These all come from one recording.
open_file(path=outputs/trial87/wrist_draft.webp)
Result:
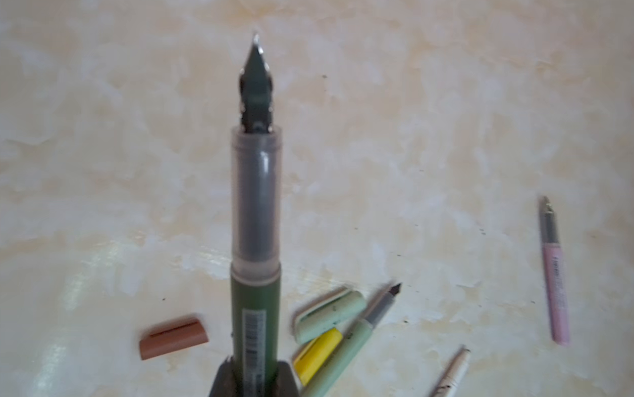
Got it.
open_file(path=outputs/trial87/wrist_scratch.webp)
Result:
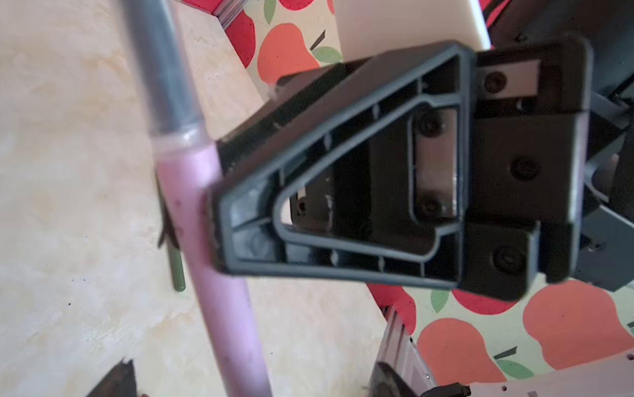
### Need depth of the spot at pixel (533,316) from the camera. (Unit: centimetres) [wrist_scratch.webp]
70.5

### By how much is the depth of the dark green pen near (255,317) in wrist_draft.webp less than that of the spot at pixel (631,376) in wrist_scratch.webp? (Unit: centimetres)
29.6

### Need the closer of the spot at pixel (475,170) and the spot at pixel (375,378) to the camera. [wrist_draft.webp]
spot at pixel (375,378)

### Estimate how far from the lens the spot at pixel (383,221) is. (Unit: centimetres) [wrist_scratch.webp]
10.7

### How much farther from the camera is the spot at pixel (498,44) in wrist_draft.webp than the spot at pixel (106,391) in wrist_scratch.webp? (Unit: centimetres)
29.4

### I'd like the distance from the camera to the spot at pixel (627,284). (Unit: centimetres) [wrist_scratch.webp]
21.9

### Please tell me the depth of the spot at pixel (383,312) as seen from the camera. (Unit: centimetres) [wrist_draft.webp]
27.2

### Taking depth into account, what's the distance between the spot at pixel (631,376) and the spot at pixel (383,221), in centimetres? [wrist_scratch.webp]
39.1

